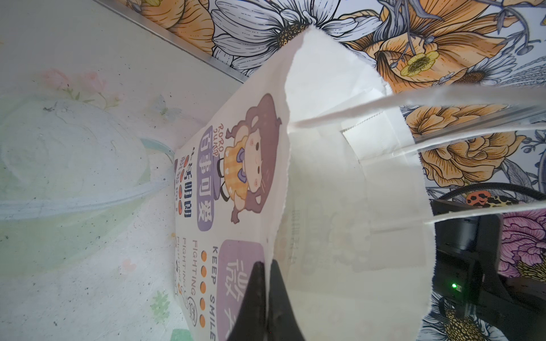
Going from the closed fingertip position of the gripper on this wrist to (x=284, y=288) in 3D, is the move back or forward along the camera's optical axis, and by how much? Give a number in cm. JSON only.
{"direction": "back", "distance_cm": 1.8}

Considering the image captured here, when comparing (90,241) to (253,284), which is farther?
(90,241)

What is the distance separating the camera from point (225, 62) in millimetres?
447

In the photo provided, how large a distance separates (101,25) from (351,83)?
15.30 inches

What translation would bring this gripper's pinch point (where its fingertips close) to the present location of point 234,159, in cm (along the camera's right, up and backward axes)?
(-2.4, 5.5, -4.8)

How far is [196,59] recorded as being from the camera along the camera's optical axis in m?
0.38

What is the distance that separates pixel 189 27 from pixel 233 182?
1.249ft

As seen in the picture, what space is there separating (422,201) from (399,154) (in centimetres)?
5.0

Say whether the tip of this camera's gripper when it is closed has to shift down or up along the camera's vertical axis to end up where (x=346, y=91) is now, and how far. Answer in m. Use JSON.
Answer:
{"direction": "up", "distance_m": 0.107}

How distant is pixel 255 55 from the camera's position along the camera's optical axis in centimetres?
42.5

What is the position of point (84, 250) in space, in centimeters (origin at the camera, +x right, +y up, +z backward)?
(-21.8, -9.5, -22.8)

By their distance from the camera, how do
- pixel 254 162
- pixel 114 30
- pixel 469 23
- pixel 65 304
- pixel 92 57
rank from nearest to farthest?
1. pixel 254 162
2. pixel 65 304
3. pixel 92 57
4. pixel 114 30
5. pixel 469 23

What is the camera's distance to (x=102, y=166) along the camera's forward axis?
25.8cm

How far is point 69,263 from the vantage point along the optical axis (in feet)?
0.72

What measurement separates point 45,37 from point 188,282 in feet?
1.16

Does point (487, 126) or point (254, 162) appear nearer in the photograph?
point (254, 162)

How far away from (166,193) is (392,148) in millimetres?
307

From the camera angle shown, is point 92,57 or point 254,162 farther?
point 92,57

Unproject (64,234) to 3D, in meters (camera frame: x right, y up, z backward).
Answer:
(-0.235, -0.075, -0.221)

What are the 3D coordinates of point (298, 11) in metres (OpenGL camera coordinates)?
(0.055, 0.254, -0.338)

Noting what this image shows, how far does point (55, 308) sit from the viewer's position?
0.20m

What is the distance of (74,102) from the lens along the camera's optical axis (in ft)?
0.84

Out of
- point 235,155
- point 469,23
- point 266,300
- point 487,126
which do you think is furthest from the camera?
point 487,126

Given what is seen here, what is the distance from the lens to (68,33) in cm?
27.3

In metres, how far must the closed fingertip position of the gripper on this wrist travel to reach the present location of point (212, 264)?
0.08

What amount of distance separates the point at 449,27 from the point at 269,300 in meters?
0.51

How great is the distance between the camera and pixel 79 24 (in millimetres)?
284
